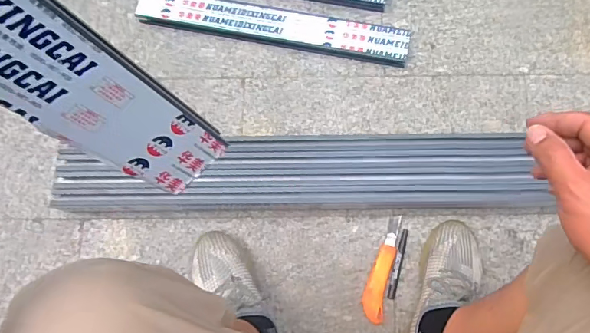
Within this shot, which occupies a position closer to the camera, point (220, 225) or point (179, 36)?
point (220, 225)

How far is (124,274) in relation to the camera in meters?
0.341

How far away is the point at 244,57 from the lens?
0.988 meters

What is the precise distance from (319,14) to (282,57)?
126mm

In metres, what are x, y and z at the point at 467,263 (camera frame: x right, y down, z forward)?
(0.303, 0.170, 0.757)

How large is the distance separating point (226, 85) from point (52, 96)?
2.065 ft

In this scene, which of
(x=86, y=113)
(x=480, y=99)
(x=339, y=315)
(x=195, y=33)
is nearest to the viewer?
(x=86, y=113)

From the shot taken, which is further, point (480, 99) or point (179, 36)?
point (179, 36)

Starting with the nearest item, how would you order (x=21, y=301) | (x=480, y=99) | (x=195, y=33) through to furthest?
(x=21, y=301)
(x=480, y=99)
(x=195, y=33)

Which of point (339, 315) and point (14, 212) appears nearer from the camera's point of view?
point (339, 315)

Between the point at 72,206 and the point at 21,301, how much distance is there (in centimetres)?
60.5

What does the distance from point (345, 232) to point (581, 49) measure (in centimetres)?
64.5

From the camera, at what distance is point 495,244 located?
0.821 m

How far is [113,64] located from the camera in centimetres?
36.0

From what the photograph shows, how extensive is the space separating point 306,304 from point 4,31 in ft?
2.138

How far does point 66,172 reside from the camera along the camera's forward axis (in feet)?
2.901

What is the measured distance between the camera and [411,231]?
2.750 feet

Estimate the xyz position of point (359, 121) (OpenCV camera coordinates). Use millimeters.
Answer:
(135, -92, 911)

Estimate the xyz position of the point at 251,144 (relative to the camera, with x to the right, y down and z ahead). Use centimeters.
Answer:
(-8.3, -4.3, 89.4)

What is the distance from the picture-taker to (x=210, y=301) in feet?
1.370

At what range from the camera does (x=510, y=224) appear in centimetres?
81.9

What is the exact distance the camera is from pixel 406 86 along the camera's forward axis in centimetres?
92.6

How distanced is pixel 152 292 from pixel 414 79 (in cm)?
74.1
